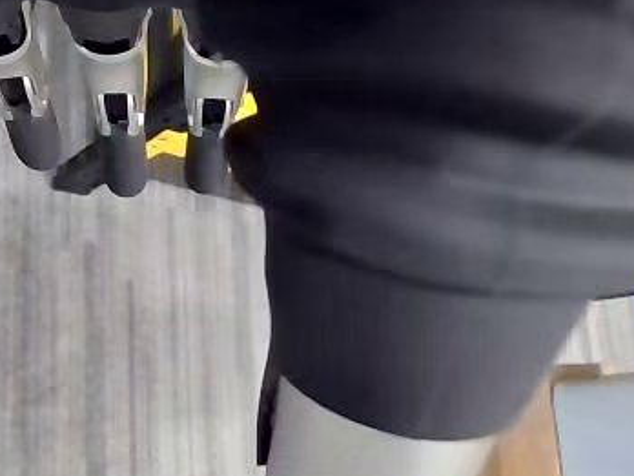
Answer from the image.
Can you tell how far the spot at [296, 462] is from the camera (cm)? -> About 8.5 cm
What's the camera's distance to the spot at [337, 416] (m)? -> About 0.078 m
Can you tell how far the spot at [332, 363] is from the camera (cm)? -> About 7.5 cm
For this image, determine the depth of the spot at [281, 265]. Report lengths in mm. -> About 75 mm
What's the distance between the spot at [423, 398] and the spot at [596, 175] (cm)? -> About 3.2 cm
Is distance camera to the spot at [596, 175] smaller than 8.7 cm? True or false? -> True
